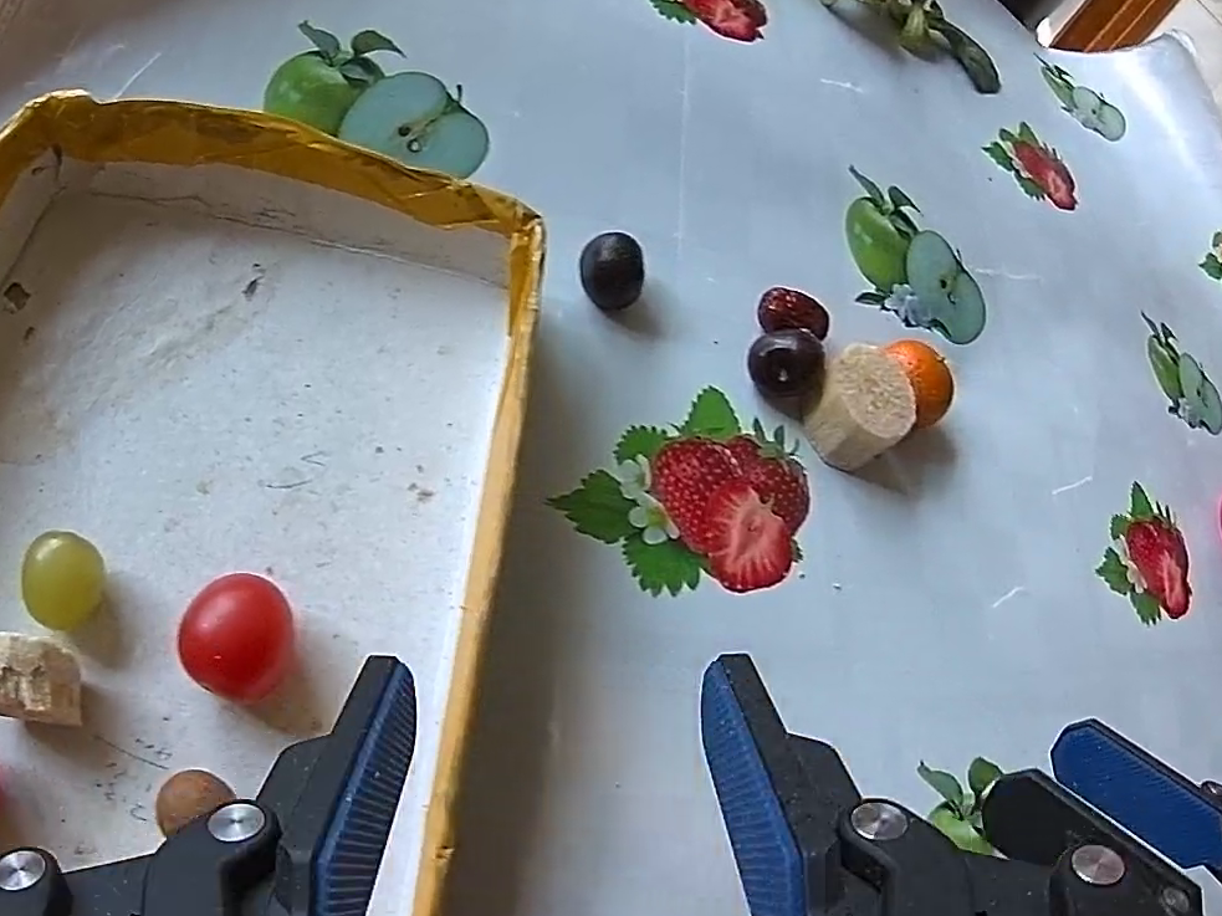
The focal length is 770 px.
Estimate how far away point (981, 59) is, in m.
0.413
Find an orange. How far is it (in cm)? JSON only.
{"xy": [925, 378], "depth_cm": 26.9}
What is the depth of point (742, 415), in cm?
27.2
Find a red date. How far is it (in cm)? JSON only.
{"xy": [791, 312], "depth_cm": 27.7}
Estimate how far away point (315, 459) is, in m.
0.218
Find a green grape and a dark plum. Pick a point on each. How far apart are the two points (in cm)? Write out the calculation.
Green grape: pixel (64, 579), depth ≈ 16.6 cm
Dark plum: pixel (611, 269), depth ≈ 25.8 cm
Offset in the image plane ≈ 17.5 cm
Depth offset = 25.8 - 16.6 = 9.2 cm
Distance = √(offset in the image plane² + depth offset²) = √(17.5² + 9.2²) = 19.8 cm
